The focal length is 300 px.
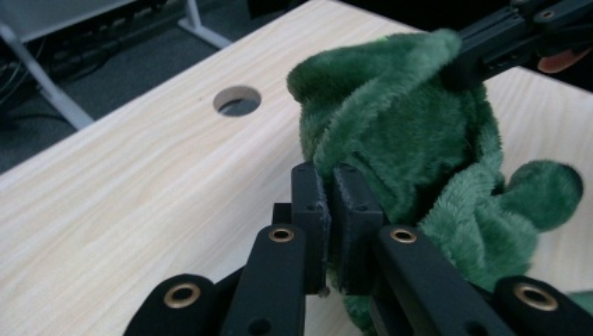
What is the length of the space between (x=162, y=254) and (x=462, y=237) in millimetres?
193

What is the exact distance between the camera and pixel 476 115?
6.53 inches

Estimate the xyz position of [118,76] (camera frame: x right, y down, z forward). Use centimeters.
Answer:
(-85.2, -43.9, 144.0)

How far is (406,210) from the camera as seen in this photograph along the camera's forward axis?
0.546 feet

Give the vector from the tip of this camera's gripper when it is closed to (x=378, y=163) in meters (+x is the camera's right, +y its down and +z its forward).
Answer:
(0.032, -0.010, 0.043)

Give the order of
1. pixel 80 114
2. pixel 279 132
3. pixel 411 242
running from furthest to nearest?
pixel 80 114, pixel 279 132, pixel 411 242

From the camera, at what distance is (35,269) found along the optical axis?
0.691 ft

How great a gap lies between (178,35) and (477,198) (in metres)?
1.835

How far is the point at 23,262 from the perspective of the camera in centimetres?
21.3

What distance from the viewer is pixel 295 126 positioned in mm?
292

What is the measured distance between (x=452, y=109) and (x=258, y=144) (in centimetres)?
16.6

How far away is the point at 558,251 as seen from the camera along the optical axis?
21.6cm

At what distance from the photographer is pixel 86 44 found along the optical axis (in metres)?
1.587

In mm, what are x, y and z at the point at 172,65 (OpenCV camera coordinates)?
(-611, -508, 1491)

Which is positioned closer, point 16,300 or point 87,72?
point 16,300

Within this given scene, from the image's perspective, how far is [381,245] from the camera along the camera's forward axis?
70mm

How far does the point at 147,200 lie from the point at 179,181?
2.9cm

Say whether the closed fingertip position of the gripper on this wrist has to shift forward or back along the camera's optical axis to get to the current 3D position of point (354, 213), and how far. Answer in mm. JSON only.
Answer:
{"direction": "back", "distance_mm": 36}

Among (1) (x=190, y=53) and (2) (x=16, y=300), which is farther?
(1) (x=190, y=53)

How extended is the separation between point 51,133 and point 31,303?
52.77 inches

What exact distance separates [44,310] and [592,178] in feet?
1.393

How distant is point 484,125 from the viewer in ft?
0.536

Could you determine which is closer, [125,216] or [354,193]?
[354,193]

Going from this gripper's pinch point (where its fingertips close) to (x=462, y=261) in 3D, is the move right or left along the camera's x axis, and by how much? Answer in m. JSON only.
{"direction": "right", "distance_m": 0.052}

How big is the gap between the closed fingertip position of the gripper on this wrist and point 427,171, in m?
0.085

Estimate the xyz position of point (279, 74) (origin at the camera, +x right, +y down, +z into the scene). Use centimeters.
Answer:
(-2.0, -10.5, 34.2)

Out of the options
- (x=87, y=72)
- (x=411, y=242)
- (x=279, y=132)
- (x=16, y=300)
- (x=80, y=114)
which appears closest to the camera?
(x=411, y=242)
